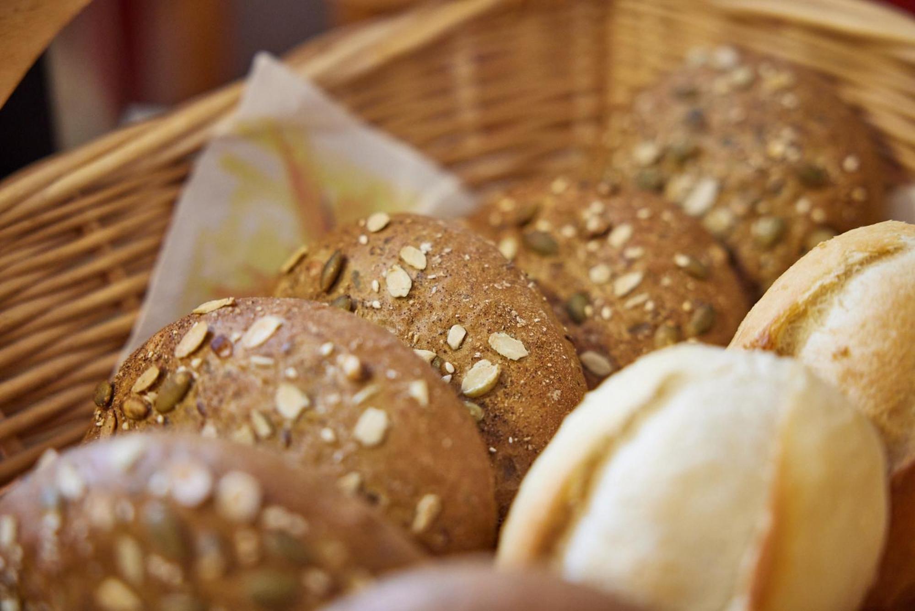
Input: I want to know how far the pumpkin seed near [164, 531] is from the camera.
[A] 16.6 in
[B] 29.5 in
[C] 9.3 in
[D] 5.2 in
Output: [C] 9.3 in
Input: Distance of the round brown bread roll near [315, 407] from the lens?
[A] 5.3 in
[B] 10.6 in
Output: [B] 10.6 in
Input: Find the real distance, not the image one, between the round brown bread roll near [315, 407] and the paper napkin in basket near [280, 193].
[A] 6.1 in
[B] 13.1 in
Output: [A] 6.1 in
